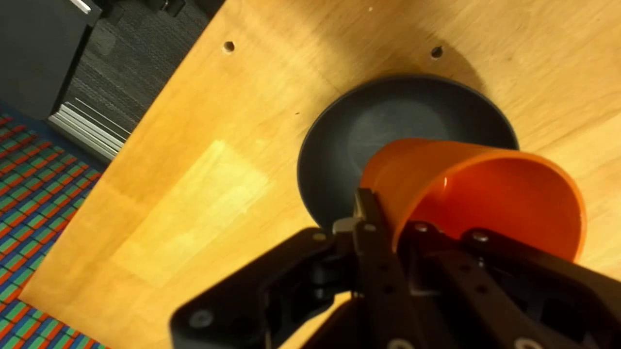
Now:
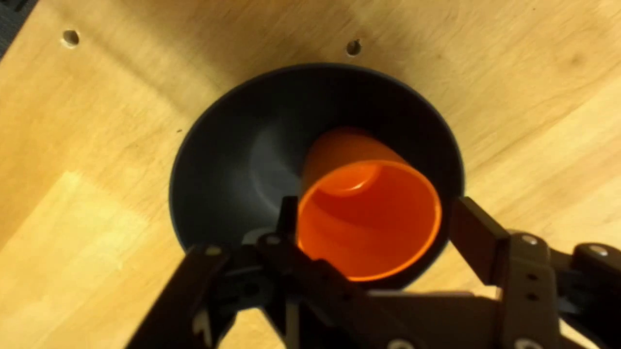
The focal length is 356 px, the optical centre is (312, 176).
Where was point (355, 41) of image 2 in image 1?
[438, 47]
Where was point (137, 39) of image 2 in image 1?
[274, 47]
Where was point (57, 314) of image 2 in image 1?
[198, 242]
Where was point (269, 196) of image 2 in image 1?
[359, 163]
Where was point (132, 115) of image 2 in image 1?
[264, 102]
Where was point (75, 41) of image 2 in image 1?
[232, 49]
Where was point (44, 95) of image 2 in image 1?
[208, 86]
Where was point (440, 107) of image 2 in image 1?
[507, 99]
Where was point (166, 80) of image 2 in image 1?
[291, 76]
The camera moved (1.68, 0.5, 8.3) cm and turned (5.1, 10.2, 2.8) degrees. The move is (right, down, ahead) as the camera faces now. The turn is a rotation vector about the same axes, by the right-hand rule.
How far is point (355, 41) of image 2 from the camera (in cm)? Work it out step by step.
Match in image 1: (438, 47)
Lens distortion: small
With the camera's turn undone = (438, 47) rotated by (-5.1, -10.2, -2.8) degrees = (363, 82)
Parallax in y = 82 − 41 = 41 px
Pixels from centre = 82 − 176 = -94 px
Depth = (focal length × move down − pixels from centre × move ahead) ÷ parallax = (356 × 0.5 − (-94) × 8.3) ÷ 41 = (178 − (-780.2)) ÷ 41 = 958.2 ÷ 41 = 23.4 cm
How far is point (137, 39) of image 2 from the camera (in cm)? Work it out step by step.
Match in image 1: (274, 47)
Lens distortion: small
With the camera's turn undone = (274, 47) rotated by (-5.1, -10.2, -2.8) degrees = (204, 81)
Parallax in x = 204 − 137 = 67 px
Pixels from centre = 204 − 312 = -108 px
Depth = (focal length × move right − pixels from centre × move ahead) ÷ parallax = (356 × 1.68 − (-108) × 8.3) ÷ 67 = (598.08 − (-896.4)) ÷ 67 = 1494.48 ÷ 67 = 22.3 cm
